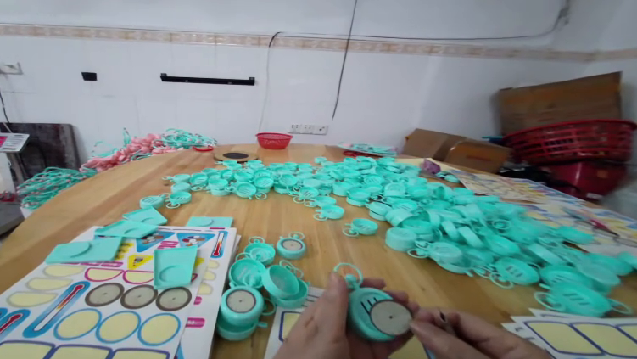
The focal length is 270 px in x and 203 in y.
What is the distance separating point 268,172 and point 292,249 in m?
0.33

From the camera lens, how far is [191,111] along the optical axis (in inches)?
57.47

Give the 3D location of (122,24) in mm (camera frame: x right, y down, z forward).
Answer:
(-1016, -1084, 1126)

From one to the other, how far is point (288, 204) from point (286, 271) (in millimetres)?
272

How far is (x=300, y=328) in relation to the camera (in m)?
0.22

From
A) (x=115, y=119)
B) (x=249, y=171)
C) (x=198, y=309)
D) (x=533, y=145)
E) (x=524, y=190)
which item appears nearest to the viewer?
(x=198, y=309)

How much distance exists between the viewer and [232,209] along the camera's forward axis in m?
0.56

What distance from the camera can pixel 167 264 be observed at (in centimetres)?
32.4

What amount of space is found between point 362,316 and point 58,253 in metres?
0.38

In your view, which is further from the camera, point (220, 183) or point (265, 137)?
point (265, 137)

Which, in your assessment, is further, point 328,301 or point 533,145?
point 533,145

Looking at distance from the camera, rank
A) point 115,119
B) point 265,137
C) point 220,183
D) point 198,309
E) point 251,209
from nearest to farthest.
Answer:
point 198,309 < point 251,209 < point 220,183 < point 265,137 < point 115,119

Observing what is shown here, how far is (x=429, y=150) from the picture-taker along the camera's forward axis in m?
1.83

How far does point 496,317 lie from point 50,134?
220.7cm

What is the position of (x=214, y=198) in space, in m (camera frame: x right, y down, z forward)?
(-0.247, 0.060, 0.600)

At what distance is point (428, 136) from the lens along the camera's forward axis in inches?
72.35

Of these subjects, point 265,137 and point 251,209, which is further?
point 265,137

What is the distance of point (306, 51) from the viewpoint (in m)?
1.46

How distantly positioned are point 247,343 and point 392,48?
1836 mm

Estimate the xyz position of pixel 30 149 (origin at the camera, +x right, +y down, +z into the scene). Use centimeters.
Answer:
(-188.1, -24.3, 137.2)

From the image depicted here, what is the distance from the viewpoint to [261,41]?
136.8 cm

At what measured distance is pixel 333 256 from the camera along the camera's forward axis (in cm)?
46.5

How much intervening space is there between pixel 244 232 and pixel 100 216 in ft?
0.94
